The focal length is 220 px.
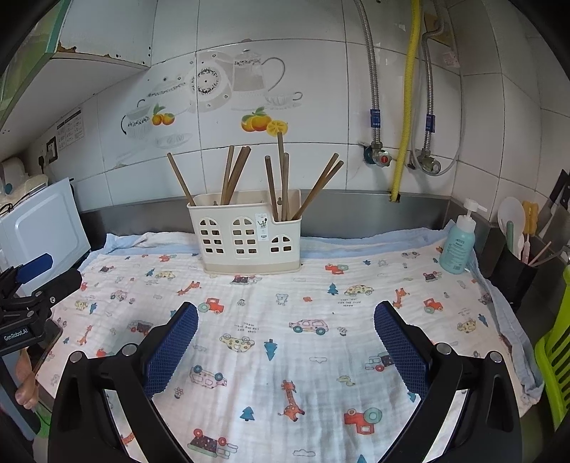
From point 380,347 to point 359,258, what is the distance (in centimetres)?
21.7

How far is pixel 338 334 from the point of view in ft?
0.93

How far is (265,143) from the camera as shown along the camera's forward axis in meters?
0.44

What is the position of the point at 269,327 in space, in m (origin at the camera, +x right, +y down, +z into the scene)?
(-0.022, 0.124, 0.300)

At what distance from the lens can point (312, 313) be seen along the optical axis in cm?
32.3

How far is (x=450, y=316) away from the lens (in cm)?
27.6

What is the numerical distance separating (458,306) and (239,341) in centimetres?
37.7

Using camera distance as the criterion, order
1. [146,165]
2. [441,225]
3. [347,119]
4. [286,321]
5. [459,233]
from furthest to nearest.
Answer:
[441,225] → [146,165] → [347,119] → [459,233] → [286,321]

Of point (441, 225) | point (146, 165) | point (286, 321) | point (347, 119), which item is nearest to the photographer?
point (286, 321)

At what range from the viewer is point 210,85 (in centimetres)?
36.8

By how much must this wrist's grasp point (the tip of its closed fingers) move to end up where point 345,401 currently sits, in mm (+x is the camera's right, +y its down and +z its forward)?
(68, 146, 66)

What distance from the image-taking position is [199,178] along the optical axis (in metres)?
0.48

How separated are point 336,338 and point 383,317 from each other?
20.9cm

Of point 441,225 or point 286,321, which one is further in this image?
point 441,225

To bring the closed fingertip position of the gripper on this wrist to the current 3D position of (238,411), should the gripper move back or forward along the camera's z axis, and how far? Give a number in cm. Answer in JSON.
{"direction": "forward", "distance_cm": 6.0}

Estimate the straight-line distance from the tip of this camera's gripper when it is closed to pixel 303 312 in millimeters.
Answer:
210

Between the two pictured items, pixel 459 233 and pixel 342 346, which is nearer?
pixel 342 346

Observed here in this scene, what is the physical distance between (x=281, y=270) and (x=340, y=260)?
0.12 meters

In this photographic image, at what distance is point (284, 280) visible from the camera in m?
0.39

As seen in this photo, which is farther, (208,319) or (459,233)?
(459,233)

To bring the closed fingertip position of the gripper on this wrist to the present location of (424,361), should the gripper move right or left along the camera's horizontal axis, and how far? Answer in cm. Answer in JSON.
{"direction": "right", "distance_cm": 4.9}

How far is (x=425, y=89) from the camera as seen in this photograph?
0.34 meters

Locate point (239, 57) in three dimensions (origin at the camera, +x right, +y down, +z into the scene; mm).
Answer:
(-96, -394, 337)

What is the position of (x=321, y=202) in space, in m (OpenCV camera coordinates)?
(0.083, -0.088, 0.481)

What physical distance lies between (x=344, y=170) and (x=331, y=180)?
0.125 ft

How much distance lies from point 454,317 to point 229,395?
14.34 inches

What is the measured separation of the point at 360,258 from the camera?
0.44 m
